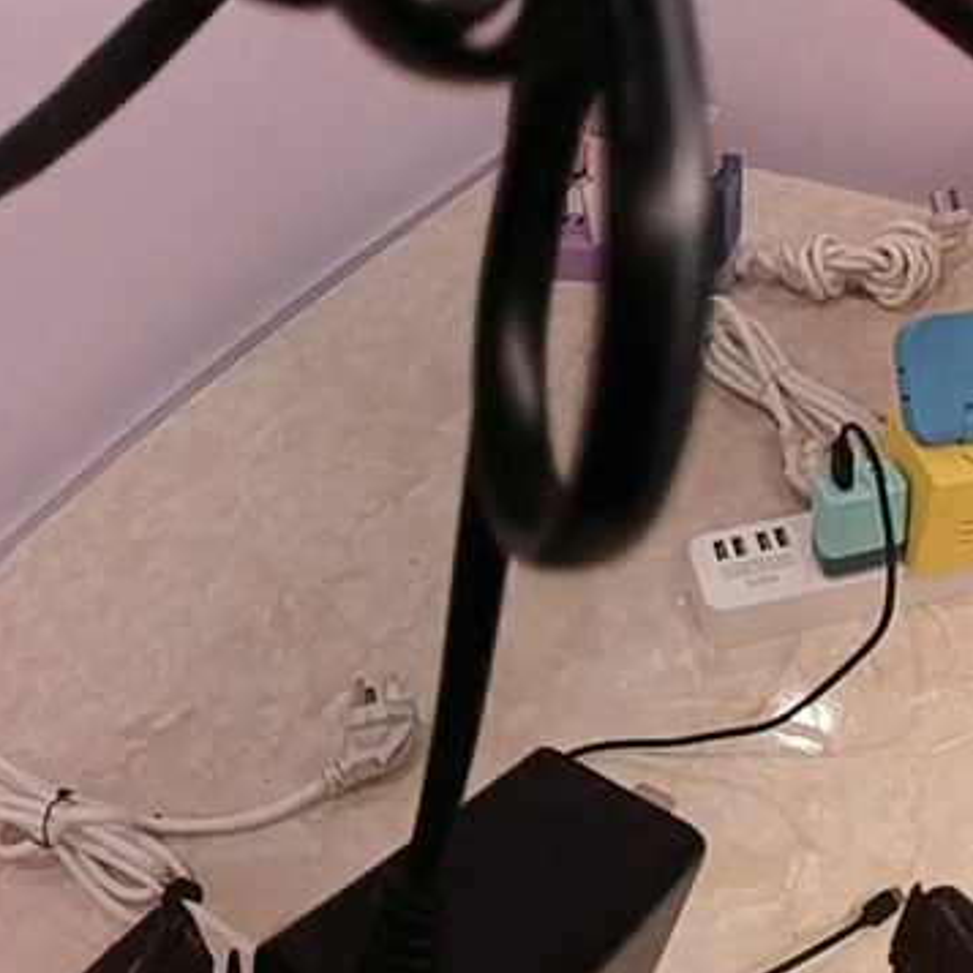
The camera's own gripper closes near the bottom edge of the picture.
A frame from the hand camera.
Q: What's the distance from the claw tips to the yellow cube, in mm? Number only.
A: 356
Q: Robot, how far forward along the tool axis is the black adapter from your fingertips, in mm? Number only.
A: 11
